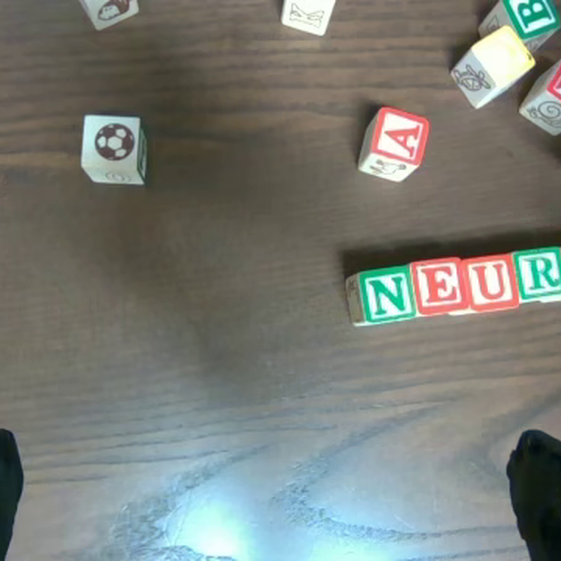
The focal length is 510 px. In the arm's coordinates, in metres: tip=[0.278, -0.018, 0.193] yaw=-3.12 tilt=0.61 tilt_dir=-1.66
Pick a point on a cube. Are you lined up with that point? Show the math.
Cube: pixel (497, 61)
Going straight down, the gripper lands at: (231, 391)
Gap right in the image ~ 0.150 m
Gap up in the image ~ 0.193 m
Image right, in the arm's axes = (cos(yaw), sin(yaw)) = (cos(-3.12), sin(-3.12)) = (-1.000, -0.022)
Image up, in the arm's axes = (-sin(yaw), cos(yaw)) = (0.022, -1.000)
Move = gap right * image right + gap up * image up = 0.150 * (-1.000, -0.022) + 0.193 * (0.022, -1.000) = (-0.146, -0.196) m
Goal = tip + move = (0.278, -0.018) + (-0.146, -0.196) = (0.132, -0.214) m
Distance to move = sqrt((-0.146)**2 + (-0.196)**2) = 0.244 m
Lined up (within 0.02 m)? 0.244 >= 0.02, so no
